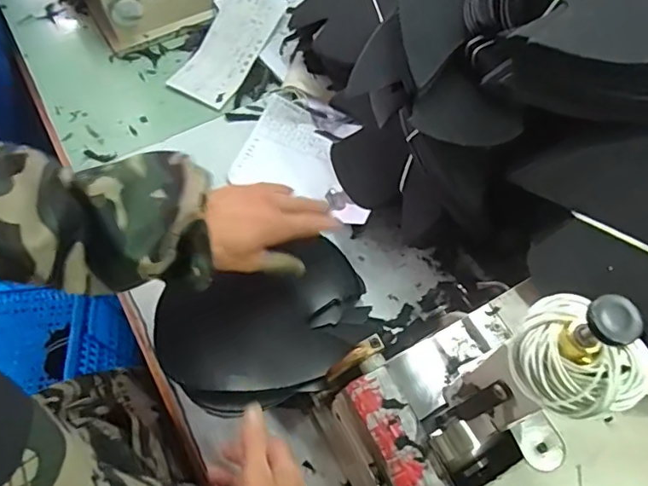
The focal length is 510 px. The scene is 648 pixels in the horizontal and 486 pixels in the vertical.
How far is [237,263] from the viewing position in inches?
17.86

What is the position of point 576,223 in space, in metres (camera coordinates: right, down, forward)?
(0.211, -0.016, 0.413)

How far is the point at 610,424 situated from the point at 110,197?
0.42 metres

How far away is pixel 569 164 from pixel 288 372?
1.020ft

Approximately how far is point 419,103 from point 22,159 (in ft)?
1.00

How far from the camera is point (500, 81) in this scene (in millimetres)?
376

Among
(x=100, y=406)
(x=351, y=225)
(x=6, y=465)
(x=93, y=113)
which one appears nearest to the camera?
(x=6, y=465)

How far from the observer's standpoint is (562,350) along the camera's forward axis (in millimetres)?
242

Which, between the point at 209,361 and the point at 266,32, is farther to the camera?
the point at 266,32

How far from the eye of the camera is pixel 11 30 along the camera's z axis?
2.774 feet

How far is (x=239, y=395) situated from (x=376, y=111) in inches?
11.65

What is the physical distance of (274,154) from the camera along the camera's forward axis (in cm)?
71.7

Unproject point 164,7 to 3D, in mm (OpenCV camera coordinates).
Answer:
(-242, -362, 807)

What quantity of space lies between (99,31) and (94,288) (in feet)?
1.89

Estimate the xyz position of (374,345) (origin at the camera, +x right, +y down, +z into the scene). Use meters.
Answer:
(0.045, 0.090, 0.448)

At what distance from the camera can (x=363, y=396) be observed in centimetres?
42.3

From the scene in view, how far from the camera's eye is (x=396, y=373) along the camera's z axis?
1.405 feet

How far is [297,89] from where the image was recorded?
734 millimetres

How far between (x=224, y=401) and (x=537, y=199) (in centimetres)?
33.8

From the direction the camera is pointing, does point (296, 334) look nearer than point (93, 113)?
Yes

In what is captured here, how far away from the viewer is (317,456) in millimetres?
541

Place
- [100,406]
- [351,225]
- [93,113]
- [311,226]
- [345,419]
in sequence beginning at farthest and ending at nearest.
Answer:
[93,113], [351,225], [100,406], [311,226], [345,419]

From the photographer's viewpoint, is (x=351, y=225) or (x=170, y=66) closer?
(x=351, y=225)
